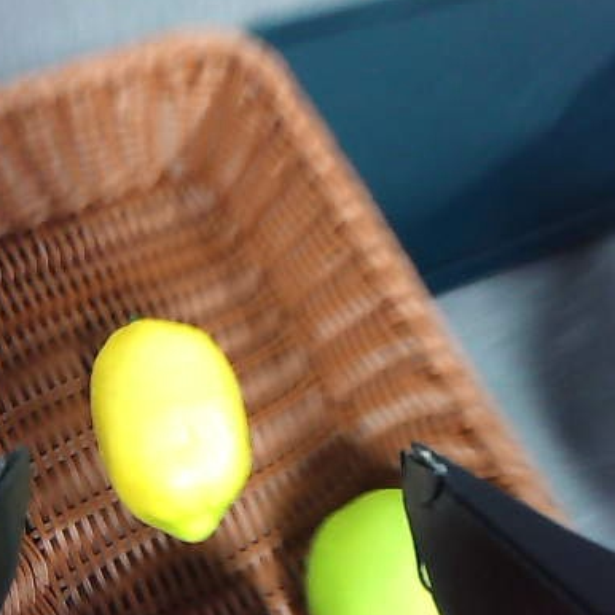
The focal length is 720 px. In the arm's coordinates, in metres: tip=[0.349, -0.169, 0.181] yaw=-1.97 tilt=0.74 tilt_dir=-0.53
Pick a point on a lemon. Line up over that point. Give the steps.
Lemon: at (171, 427)
Going straight down, the gripper lands at: (182, 532)
Offset right in the image ≈ -0.005 m
Offset up in the image ≈ 0.033 m
Image right, in the arm's axes = (cos(yaw), sin(yaw)) = (cos(-1.97), sin(-1.97)) = (-0.389, -0.921)
Image up, in the arm's axes = (-sin(yaw), cos(yaw)) = (0.921, -0.389)
Move = offset right × image right + offset up × image up = -0.005 × (-0.389, -0.921) + 0.033 × (0.921, -0.389) = (0.032, -0.008) m
Target = tip + move = (0.349, -0.169) + (0.032, -0.008) = (0.381, -0.177) m
Length of the move = √(0.032² + (-0.008)²) = 0.033 m
Already lined up (within 0.02 m)? 0.033 ≥ 0.02, so no
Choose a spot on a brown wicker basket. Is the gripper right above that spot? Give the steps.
Brown wicker basket: at (66, 180)
Going straight down, the gripper lands at: (182, 532)
Offset right in the image ≈ -0.050 m
Offset up in the image ≈ 0.147 m
Image right, in the arm's axes = (cos(yaw), sin(yaw)) = (cos(-1.97), sin(-1.97)) = (-0.389, -0.921)
Image up, in the arm's axes = (-sin(yaw), cos(yaw)) = (0.921, -0.389)
Move = offset right × image right + offset up × image up = -0.050 × (-0.389, -0.921) + 0.147 × (0.921, -0.389) = (0.155, -0.011) m
Target = tip + move = (0.349, -0.169) + (0.155, -0.011) = (0.504, -0.180) m
Length of the move = √(0.155² + (-0.011)²) = 0.155 m
Lined up (within 0.02 m)? 0.155 ≥ 0.02, so no
